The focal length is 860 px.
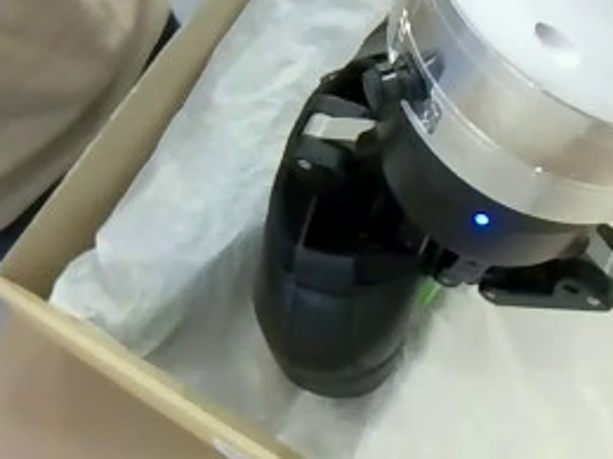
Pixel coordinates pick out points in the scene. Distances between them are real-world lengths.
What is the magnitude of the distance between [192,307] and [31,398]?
150 millimetres

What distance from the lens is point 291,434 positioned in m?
0.489

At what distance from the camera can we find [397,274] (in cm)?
31.5

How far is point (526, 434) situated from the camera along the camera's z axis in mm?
400

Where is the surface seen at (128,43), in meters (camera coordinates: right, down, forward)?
(-0.150, -0.160, 0.709)

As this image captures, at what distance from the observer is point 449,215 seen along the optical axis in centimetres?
23.1

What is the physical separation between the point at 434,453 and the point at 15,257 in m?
0.234

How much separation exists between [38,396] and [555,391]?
0.316m

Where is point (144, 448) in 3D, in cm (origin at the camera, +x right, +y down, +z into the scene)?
(-9.7, 13.4, 50.3)

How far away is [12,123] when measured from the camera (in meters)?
0.636

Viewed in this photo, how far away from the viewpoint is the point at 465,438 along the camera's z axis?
0.384m

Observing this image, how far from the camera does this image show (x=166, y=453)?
50.1 cm

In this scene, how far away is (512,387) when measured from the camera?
0.399 metres

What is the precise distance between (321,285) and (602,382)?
7.62 inches

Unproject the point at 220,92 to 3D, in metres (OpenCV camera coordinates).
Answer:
(-0.048, -0.078, 0.482)

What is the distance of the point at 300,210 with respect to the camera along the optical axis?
0.307 metres
